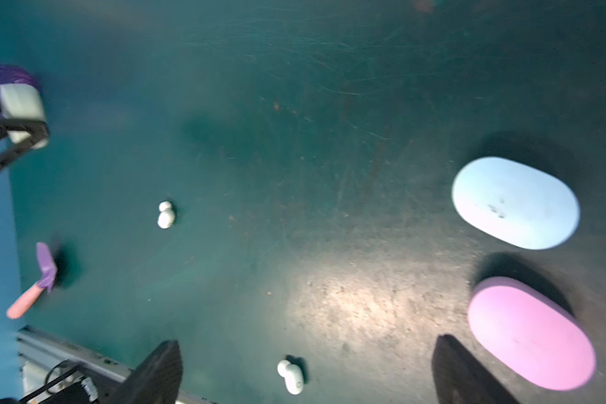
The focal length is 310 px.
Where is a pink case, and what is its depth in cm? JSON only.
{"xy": [531, 339], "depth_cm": 16.8}
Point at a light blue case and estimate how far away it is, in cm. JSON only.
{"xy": [515, 202], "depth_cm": 16.6}
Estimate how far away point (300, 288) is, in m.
0.27
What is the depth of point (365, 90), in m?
0.23
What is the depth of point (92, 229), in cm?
45.5
